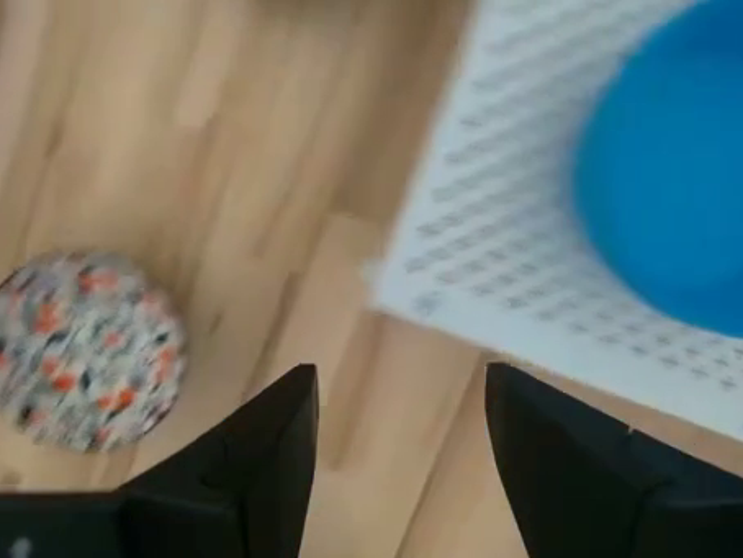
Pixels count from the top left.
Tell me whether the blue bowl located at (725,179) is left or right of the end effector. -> right
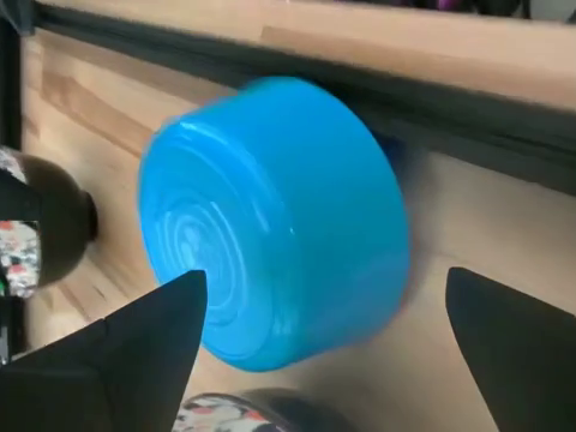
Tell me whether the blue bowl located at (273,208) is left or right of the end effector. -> left
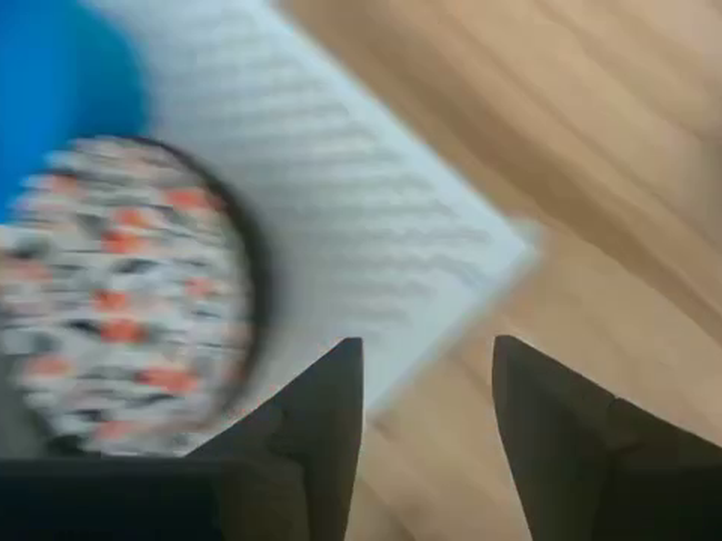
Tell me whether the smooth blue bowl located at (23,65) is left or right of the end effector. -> left
